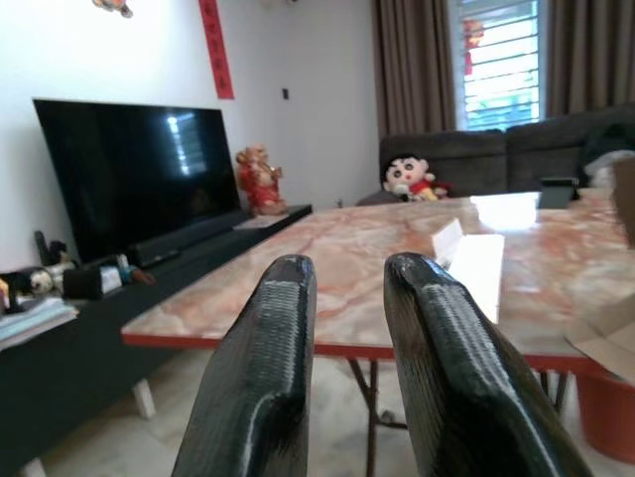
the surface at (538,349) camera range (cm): 38.3
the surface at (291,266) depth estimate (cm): 8.7
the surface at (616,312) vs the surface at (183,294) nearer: surface at (616,312)
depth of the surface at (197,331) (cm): 54.4
